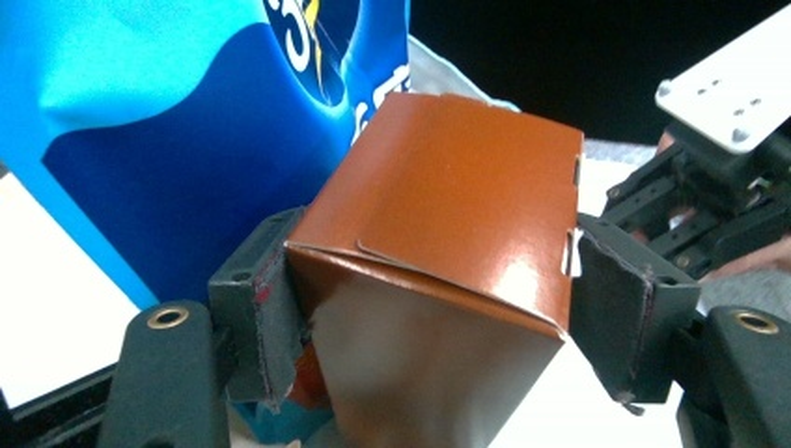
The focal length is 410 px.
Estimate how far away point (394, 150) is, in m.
0.091
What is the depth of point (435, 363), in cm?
8.1
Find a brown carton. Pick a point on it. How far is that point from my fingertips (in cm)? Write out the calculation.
Where the fingertips would meet: at (430, 251), depth ≈ 11.4 cm
Brown carton: at (426, 243), depth ≈ 7.2 cm
Forward = object depth − fingertip depth = 7.2 − 11.4 = -4.2 cm
Right of the fingertips ≈ -0.4 cm
Down from the fingertips ≈ -0.4 cm
Total distance = √(forward² + right² + down²) = √((-4.2)² + (-0.4)² + (-0.4)²) = 4.2 cm
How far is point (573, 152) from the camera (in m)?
0.092
